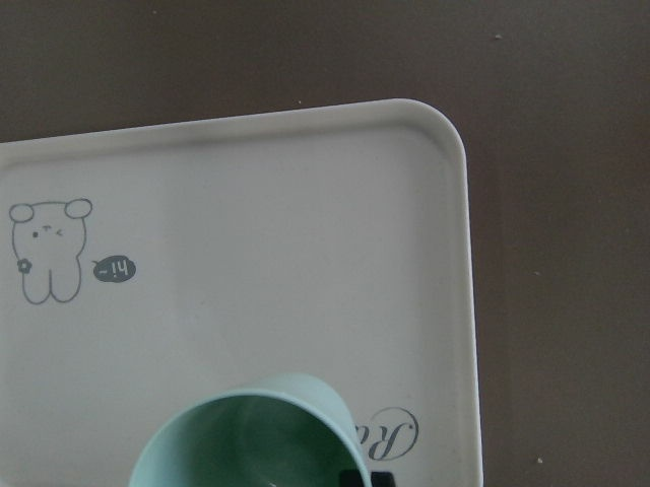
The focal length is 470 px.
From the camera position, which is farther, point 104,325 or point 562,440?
point 104,325

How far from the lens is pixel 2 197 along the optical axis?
0.299 metres

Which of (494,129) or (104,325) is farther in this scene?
(104,325)

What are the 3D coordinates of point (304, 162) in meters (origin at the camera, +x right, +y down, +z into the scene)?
(-0.012, -0.044, 0.260)

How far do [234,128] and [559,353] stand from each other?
209 mm

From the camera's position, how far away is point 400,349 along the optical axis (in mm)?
247

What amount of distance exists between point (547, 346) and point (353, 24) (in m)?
0.198

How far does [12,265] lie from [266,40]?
21.1 cm

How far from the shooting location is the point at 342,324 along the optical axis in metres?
0.253

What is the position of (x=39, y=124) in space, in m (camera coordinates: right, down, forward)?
(-0.182, -0.075, 0.297)

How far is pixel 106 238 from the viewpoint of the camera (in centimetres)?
28.3

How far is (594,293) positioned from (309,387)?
15.0 centimetres

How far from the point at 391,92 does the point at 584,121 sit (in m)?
0.097

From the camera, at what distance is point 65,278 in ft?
0.945

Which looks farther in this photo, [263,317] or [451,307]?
[263,317]

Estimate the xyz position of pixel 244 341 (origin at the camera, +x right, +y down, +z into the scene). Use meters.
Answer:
(-0.046, 0.056, 0.264)

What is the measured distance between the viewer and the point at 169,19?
28.1 centimetres

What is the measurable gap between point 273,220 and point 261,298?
4.4 centimetres

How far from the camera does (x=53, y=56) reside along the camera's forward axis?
11.67 inches

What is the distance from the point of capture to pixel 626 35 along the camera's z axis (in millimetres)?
230

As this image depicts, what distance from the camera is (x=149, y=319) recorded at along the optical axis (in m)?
0.276
